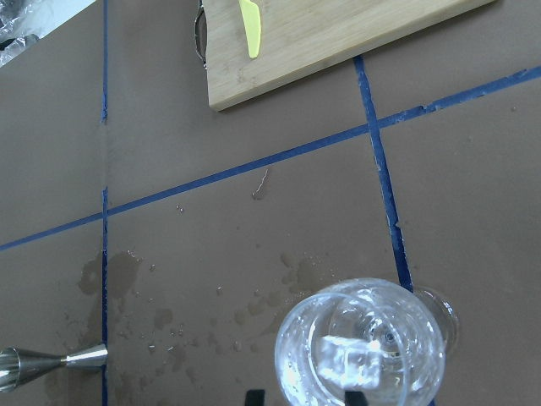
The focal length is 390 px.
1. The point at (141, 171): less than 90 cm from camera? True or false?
true
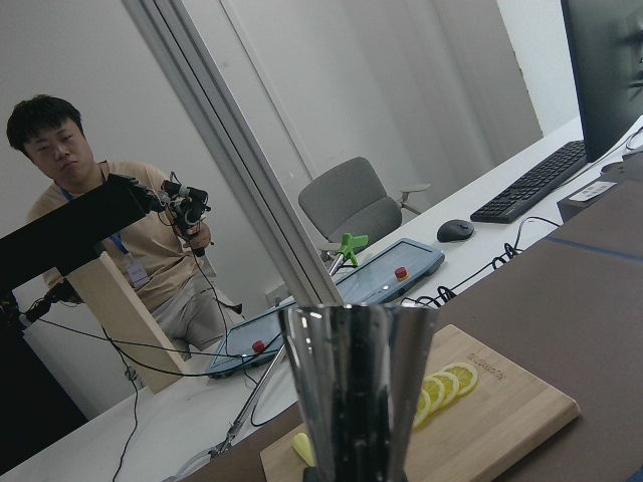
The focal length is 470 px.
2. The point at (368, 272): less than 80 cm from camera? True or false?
false
